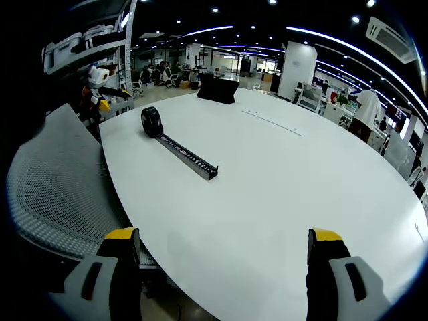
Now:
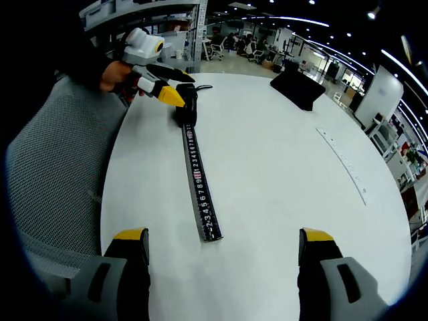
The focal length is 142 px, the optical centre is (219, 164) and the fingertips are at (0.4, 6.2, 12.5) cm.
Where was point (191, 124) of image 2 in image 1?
[161, 133]
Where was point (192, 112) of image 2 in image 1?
[159, 124]
